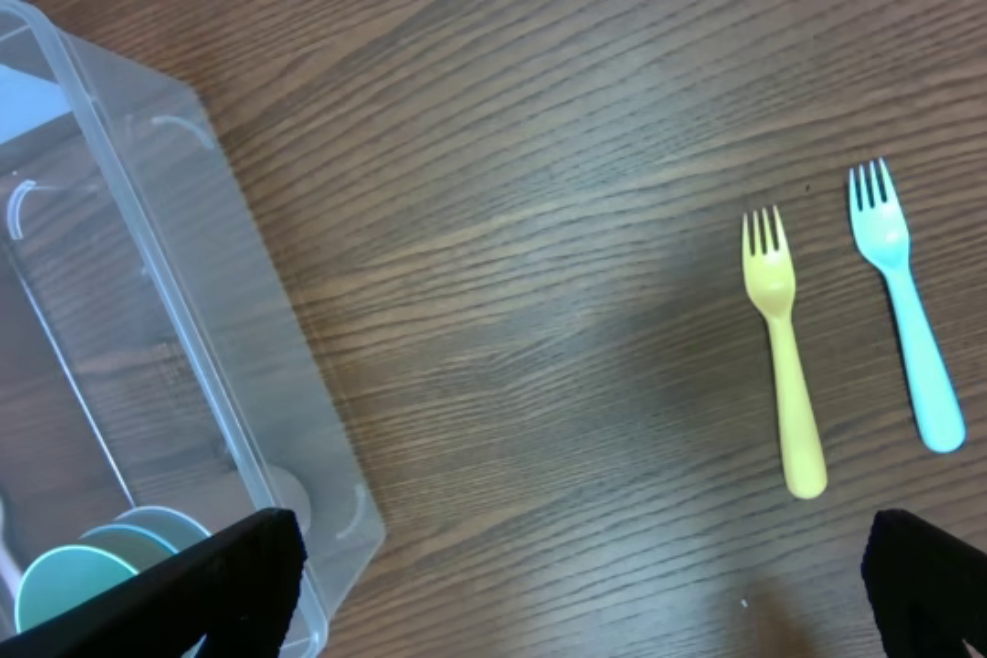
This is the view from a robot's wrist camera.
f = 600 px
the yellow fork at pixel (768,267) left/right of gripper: Right
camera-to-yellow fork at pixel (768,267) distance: 309 mm
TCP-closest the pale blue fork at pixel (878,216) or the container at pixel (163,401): The pale blue fork
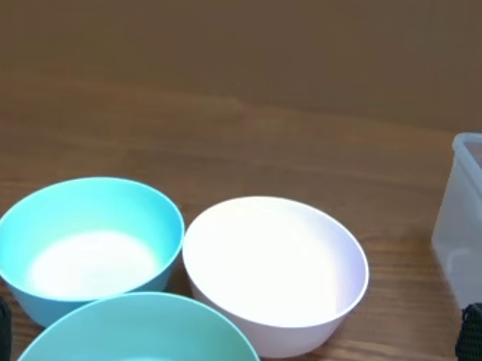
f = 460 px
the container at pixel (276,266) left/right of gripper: Right
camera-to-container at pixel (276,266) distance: 342 mm
